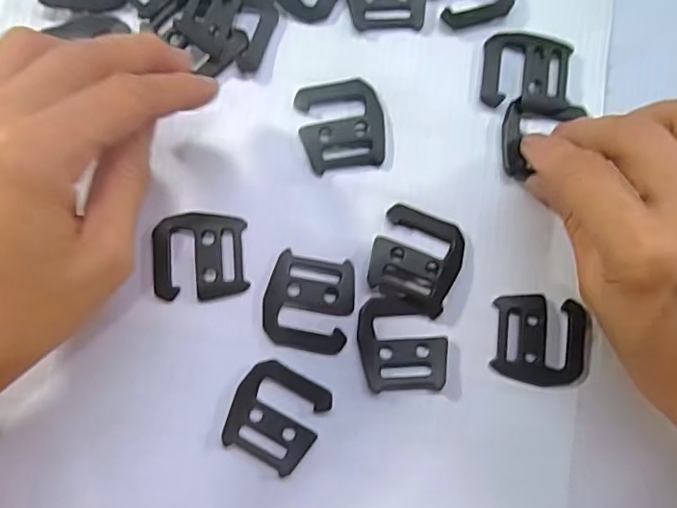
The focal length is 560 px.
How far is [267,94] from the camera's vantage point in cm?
24.6

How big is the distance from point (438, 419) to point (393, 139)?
0.397 ft

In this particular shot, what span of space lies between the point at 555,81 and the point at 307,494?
20.6 cm

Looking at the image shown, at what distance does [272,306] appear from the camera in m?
0.232

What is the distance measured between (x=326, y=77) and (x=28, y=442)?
0.197 metres

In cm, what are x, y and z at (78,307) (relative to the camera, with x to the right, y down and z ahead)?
(-8.4, 1.7, 17.5)

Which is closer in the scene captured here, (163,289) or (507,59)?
(163,289)

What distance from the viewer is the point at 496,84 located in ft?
0.837

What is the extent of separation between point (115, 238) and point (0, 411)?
0.099m

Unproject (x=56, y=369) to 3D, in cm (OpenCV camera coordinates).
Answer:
(-11.5, 4.7, 22.0)

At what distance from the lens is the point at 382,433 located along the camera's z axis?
231mm

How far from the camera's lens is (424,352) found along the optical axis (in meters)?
0.235

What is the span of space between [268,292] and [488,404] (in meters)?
0.103

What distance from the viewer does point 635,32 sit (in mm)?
268

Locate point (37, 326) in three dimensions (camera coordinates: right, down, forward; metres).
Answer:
(-0.093, 0.022, 0.166)

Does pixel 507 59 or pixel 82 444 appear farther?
pixel 507 59

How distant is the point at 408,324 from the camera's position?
238 millimetres

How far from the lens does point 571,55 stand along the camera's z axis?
10.26 inches

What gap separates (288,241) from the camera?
0.778 feet

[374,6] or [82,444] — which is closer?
[82,444]

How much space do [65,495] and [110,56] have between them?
0.555 feet
